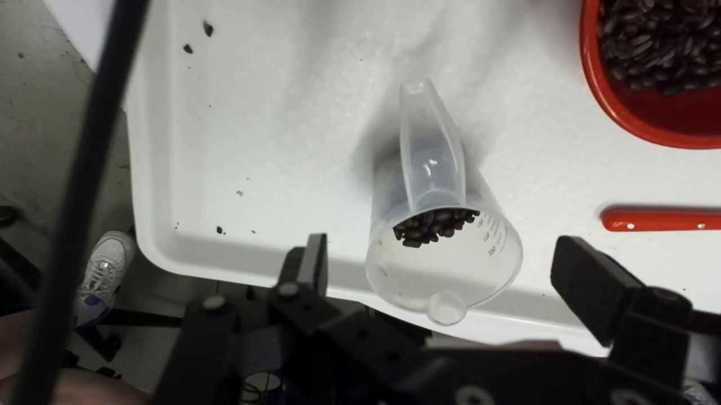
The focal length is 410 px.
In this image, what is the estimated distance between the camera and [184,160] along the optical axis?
265mm

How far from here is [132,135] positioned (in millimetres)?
231

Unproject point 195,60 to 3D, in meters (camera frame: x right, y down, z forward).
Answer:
(-0.091, -0.078, 0.227)

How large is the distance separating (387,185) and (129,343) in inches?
60.45

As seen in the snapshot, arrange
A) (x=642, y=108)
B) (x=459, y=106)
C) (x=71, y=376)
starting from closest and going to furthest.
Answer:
1. (x=642, y=108)
2. (x=459, y=106)
3. (x=71, y=376)

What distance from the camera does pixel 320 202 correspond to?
0.947ft

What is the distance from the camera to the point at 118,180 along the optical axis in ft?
3.621

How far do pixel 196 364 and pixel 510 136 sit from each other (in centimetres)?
23.1

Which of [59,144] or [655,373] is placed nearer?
[655,373]

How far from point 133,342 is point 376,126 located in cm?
151.5

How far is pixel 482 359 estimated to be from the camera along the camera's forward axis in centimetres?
9.1

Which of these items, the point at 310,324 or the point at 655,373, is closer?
the point at 655,373

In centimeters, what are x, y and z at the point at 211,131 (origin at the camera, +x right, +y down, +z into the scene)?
(-9.2, -4.4, 25.4)

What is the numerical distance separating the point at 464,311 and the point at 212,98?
0.628 feet

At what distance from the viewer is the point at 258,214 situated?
29.3cm

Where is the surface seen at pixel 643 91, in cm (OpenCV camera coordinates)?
(14.5, -5.7, 21.2)

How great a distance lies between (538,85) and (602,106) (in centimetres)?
5.7

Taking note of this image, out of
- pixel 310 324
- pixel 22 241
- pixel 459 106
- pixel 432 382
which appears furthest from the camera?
pixel 22 241

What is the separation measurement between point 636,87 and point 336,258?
8.61 inches

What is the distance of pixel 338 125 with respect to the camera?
0.833 feet

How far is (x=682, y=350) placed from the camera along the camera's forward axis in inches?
3.45

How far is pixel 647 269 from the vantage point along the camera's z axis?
1.105 ft

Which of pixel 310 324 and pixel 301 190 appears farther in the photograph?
pixel 301 190
